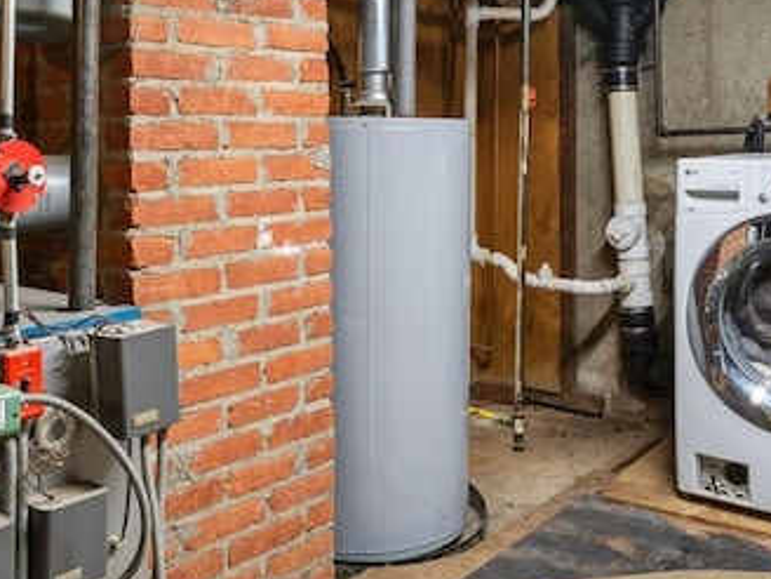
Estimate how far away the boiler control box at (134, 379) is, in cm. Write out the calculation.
Opposite edges: (135, 319), (134, 439)
Real size ≈ 18.7 cm
Size in pixels = √((135 - 134)² + (439 - 319)²) = 120 px
Focal length ≈ 910 px
Distance = focal length · real size / size in pixels = 910 · 18.7 / 120 = 141.8 cm
